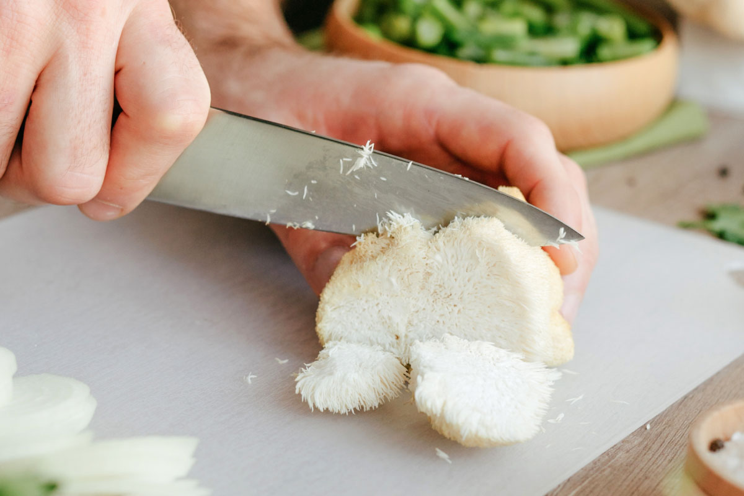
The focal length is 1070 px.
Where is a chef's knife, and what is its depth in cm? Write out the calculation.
Location: (331, 183)
Endpoints: (176, 162), (581, 237)
Apparent span = √((581 - 176)² + (237 - 162)²) = 412 px
Actual span ≈ 16.1 cm
Distance = focal length × actual span / apparent span = 1070 × 16.1 / 412 = 41.8 cm
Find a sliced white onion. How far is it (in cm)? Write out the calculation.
Location: (123, 460)
Endpoints: (33, 466), (193, 456)
Apparent span = √((193 - 33)² + (466 - 456)²) = 160 px
Actual span ≈ 5.6 cm
Distance = focal length × actual span / apparent span = 1070 × 5.6 / 160 = 37.5 cm
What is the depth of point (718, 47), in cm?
68.5
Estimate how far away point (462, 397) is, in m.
0.377
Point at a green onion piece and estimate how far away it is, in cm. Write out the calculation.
Location: (624, 49)
Endpoints: (596, 53), (655, 44)
Apparent span = √((655 - 596)² + (53 - 44)²) = 60 px
Actual span ≈ 3.5 cm
Distance = focal length × actual span / apparent span = 1070 × 3.5 / 60 = 62.4 cm
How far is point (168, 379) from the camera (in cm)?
41.3
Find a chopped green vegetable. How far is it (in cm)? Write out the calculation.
Location: (518, 58)
Endpoints: (490, 55), (553, 62)
Apparent span = √((553 - 490)² + (62 - 55)²) = 63 px
Actual span ≈ 3.6 cm
Distance = focal length × actual span / apparent span = 1070 × 3.6 / 63 = 61.1 cm
